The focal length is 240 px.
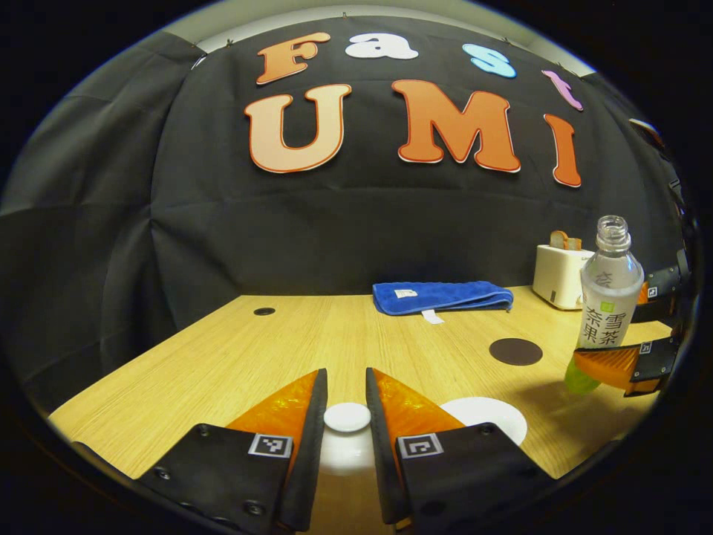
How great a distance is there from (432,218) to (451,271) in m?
0.171

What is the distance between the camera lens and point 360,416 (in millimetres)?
91

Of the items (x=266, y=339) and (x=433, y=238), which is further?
(x=433, y=238)

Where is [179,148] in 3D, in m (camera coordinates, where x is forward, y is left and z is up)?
(0.463, 0.508, 0.404)

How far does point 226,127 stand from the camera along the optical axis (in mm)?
497

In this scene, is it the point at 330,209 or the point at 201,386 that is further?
the point at 330,209

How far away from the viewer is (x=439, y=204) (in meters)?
0.563

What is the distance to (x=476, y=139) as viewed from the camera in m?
0.485

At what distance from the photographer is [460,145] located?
0.500m

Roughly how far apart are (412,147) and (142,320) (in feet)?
2.939

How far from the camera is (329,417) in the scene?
0.090 meters

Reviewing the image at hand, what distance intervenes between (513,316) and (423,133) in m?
0.544

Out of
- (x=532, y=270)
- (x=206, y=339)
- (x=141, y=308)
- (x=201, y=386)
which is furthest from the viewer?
(x=532, y=270)

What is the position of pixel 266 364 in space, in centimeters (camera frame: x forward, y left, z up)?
(31.2, 13.4, -16.6)

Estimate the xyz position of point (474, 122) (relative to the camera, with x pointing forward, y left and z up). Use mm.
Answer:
(466, -325, 444)

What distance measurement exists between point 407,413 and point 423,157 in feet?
1.999

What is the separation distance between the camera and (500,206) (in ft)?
1.751

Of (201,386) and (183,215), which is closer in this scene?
(201,386)

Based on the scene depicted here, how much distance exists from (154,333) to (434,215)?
87.0cm

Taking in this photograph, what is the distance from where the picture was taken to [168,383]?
209 millimetres

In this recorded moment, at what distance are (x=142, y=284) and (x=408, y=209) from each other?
75.8cm

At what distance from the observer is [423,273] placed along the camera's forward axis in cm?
63.0

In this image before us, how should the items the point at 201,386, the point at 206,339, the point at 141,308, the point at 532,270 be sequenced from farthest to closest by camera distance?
the point at 532,270
the point at 141,308
the point at 206,339
the point at 201,386
